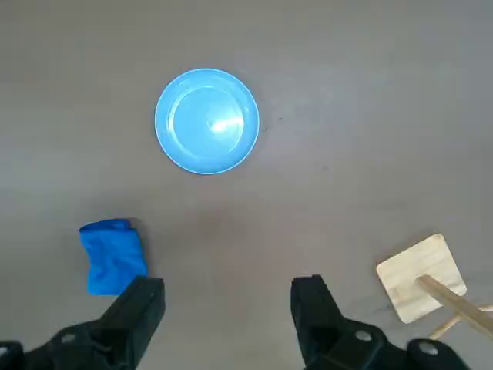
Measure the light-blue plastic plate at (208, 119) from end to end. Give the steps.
Physical size ≈ 19.7 cm
Edge pixels: (207, 68), (207, 173)
Apparent size = 173 - 68 = 105 px
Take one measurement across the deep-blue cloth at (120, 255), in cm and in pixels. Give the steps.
Physical size ≈ 9.8 cm
Edge pixels: (90, 260), (142, 253)
Apparent size = √((142 - 90)² + (260 - 253)²) = 52 px
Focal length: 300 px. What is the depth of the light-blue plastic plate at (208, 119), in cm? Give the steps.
Depth = focal length × physical size / apparent size = 300 × 19.7 / 105 = 56.3 cm
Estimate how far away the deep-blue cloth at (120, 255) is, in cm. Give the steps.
Depth = focal length × physical size / apparent size = 300 × 9.8 / 52 = 56.5 cm
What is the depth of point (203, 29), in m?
0.564
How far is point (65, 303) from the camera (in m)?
0.630
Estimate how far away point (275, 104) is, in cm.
58.9
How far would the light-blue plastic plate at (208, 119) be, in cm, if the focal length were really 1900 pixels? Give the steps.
Depth = focal length × physical size / apparent size = 1900 × 19.7 / 105 = 356.5 cm
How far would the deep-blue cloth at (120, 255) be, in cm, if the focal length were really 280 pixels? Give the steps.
Depth = focal length × physical size / apparent size = 280 × 9.8 / 52 = 52.8 cm
